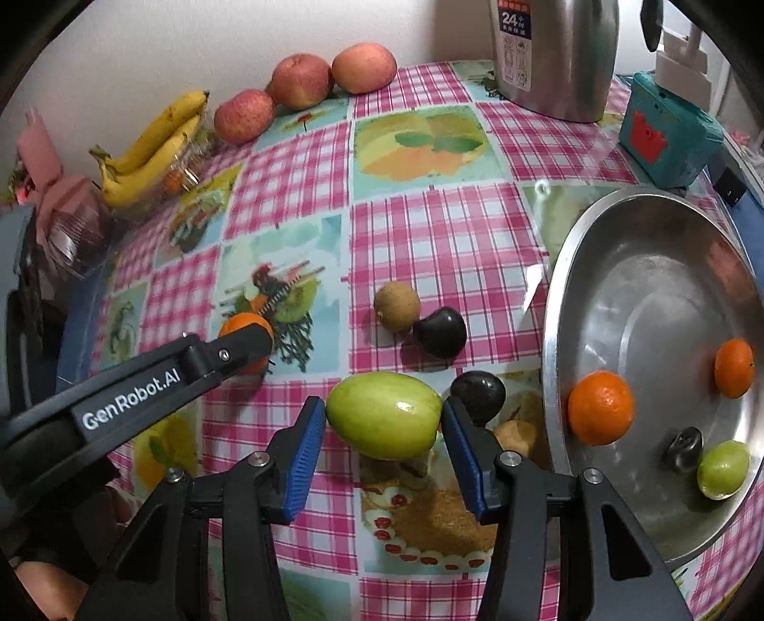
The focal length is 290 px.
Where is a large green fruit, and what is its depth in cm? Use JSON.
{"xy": [385, 414], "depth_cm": 11.2}
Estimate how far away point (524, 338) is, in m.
0.149
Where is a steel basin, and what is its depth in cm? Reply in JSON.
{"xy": [557, 306], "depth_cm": 11.7}
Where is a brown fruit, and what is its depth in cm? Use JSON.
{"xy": [397, 306], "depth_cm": 14.9}
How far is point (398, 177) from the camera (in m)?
0.202
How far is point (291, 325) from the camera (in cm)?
18.8
